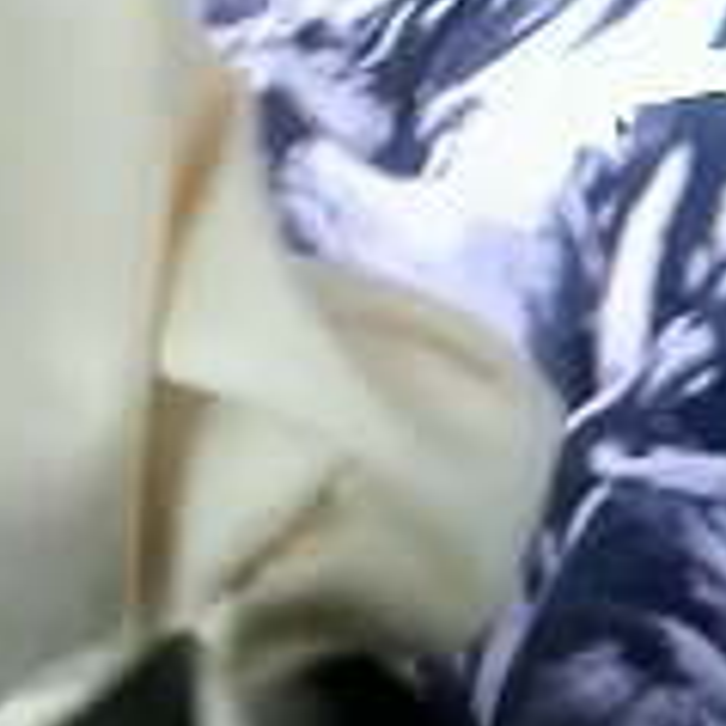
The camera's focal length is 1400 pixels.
the point at (393, 125) range from camera ... 16.9 cm
Distance (the point at (375, 125), the point at (448, 131)) ... 1.0 cm
the point at (686, 216)–the point at (478, 57) distance ... 2.9 cm
point-to-point distance the point at (393, 125)–the point at (716, 454) ... 5.3 cm
